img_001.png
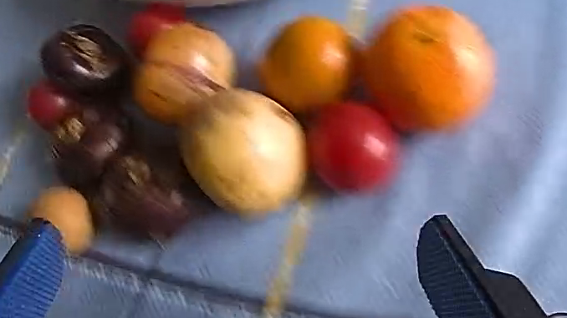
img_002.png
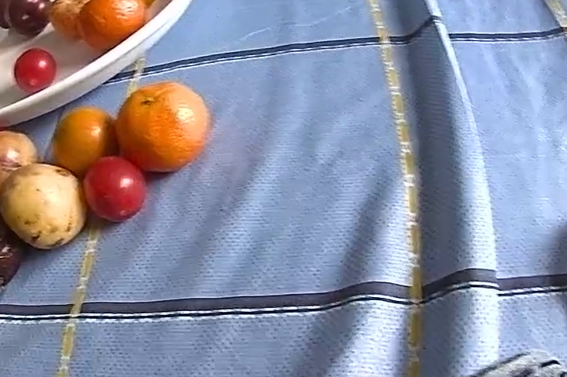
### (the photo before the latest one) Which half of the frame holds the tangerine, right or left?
right

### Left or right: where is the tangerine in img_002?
left

